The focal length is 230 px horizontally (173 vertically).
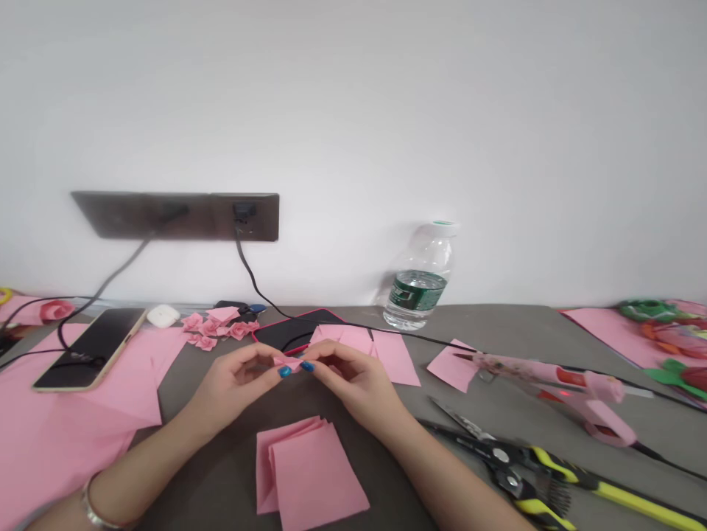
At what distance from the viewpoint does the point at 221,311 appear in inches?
13.20

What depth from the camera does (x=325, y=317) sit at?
442 mm

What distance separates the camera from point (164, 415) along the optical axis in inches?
7.83

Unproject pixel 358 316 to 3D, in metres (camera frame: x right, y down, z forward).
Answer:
(0.005, 0.118, 0.431)

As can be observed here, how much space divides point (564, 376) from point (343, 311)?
0.820ft

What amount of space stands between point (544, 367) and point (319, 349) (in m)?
0.230

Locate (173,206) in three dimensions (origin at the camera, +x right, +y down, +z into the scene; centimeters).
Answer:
(-21.2, -9.6, 22.6)

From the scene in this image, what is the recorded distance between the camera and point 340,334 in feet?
1.180

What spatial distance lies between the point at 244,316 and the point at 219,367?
0.539ft

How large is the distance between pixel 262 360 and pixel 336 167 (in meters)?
1.310

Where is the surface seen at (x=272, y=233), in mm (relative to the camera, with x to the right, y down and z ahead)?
(-105, -57, 291)

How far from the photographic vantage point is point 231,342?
30.9 cm

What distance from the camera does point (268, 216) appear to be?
27.7 cm

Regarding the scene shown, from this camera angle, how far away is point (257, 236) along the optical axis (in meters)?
0.288

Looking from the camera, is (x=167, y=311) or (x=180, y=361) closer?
(x=180, y=361)

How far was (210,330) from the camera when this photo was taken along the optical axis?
0.309 metres

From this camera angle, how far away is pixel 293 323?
0.455m

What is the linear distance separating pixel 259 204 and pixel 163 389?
32.7 cm

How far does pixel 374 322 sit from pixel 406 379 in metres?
0.120
